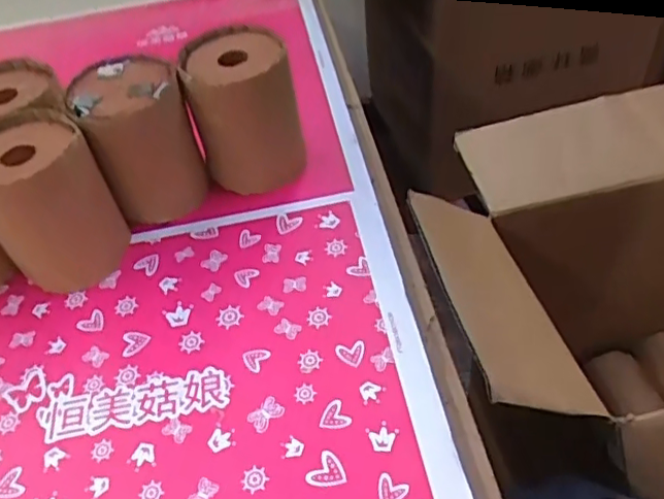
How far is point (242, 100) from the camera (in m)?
0.471
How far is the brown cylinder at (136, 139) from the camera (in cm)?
49.5
